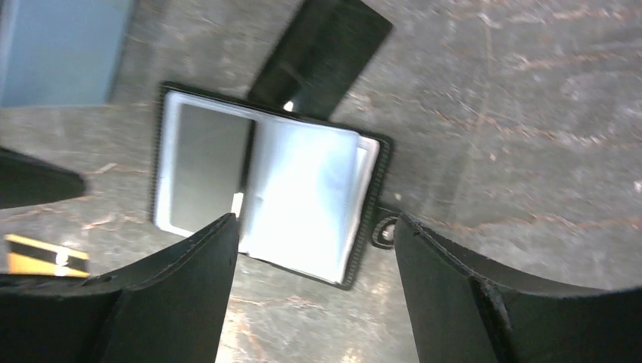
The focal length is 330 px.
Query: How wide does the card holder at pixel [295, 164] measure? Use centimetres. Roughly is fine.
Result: 10 centimetres
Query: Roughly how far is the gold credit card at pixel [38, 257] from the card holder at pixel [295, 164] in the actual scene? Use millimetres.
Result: 253 millimetres
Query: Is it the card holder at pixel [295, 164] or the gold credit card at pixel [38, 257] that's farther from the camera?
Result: the gold credit card
